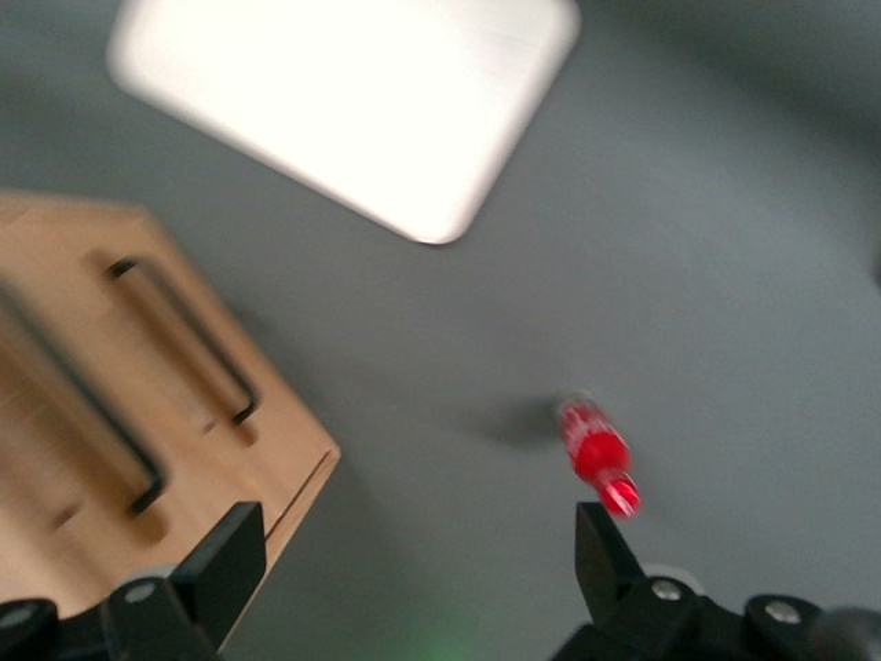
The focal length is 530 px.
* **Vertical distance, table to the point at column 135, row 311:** 14.3 centimetres
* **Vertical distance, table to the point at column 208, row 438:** 17.0 centimetres
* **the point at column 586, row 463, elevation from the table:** 10.8 centimetres
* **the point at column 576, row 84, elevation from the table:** 0.0 centimetres
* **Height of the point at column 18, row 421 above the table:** 28.8 centimetres
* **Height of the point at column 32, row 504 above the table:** 31.2 centimetres
